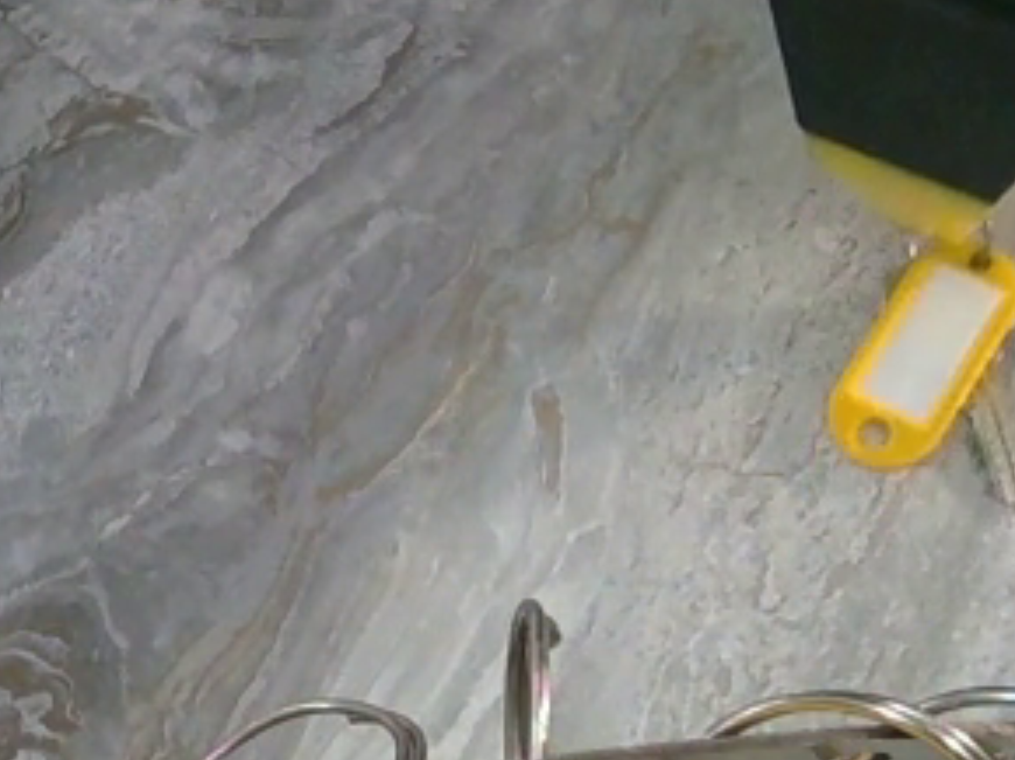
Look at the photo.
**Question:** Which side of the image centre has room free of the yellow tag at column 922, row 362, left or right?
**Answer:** left

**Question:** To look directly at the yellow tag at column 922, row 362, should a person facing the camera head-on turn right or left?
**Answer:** left

